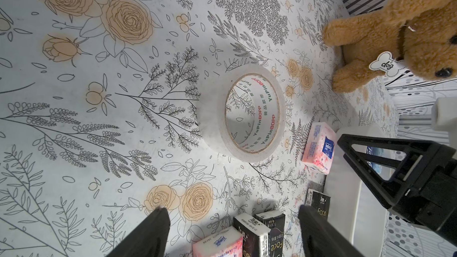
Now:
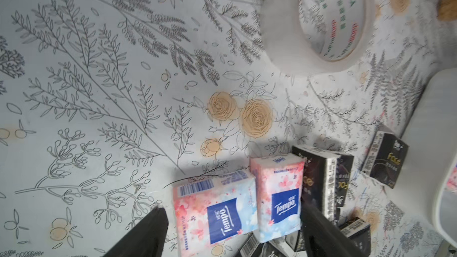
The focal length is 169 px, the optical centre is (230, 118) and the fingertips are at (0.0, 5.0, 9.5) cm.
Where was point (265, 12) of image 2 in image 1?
[201, 106]
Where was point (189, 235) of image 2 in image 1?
out of view
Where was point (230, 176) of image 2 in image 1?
out of view
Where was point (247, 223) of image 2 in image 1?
out of view
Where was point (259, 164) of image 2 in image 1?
[200, 253]
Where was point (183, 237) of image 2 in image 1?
out of view
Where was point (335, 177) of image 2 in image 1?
[268, 248]
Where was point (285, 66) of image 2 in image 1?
[221, 150]
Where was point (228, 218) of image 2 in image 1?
out of view
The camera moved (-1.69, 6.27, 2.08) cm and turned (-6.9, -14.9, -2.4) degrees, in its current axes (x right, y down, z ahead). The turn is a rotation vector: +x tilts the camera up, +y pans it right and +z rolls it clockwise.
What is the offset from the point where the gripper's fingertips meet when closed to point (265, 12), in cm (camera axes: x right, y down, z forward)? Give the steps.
Match in image 1: (201, 106)
Lens distortion: small
Without the rotation = (201, 106) rotated by (6.9, 14.9, 2.4) degrees = (246, 85)
Parallax in y = 85 - 12 = 73 px
Pixels from centre = 85 - 118 = -33 px
Depth = (focal length * move down - pixels from centre * move ahead) / parallax = (169 * 6.27 - (-33) * 2.08) / 73 = (1059.63 - (-68.64)) / 73 = 1128.27 / 73 = 15.5 cm
Right of the camera ~ 3.2 cm
Down from the camera ~ -9.1 cm
From the fingertips = (right, down, depth) - fingertips = (3.2, -9.1, 15.5) - (0.0, 5.0, 9.5) = (3.2, -14.1, 6.0) cm
Would the fingertips close on that exact spot? no
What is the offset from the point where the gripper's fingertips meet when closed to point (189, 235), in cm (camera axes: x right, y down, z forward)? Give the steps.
Match in image 1: out of view, so can't triangulate
Estimated depth ~ 13.9 cm
Right of the camera ~ -3.4 cm
Down from the camera ~ 9.0 cm
From the fingertips = (right, down, depth) - fingertips = (-3.4, 9.0, 13.9) - (0.0, 5.0, 9.5) = (-3.4, 4.0, 4.4) cm
Would the fingertips close on that exact spot? no
